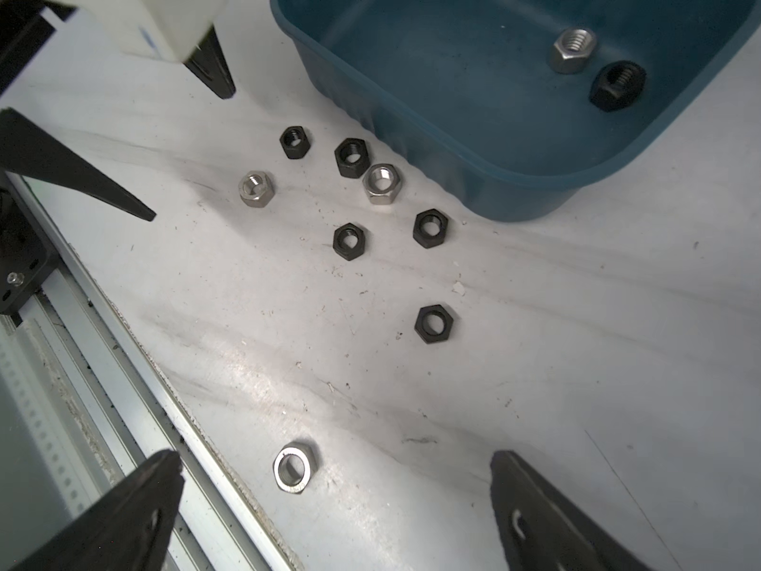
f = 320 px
Would the black nut located at (619, 84) make it through a 1 centimeter-wide passage?
No.
The shiny silver nut located at (574, 46) less wide than 1 centimeter?
No.
For the log: distance between the shiny silver nut located at (574, 46) and the black nut located at (619, 84), in centimetres?
Approximately 4.2 centimeters.
For this photo, is the dark teal storage box or the black nut located at (619, 84) closer to the camera?
The black nut.
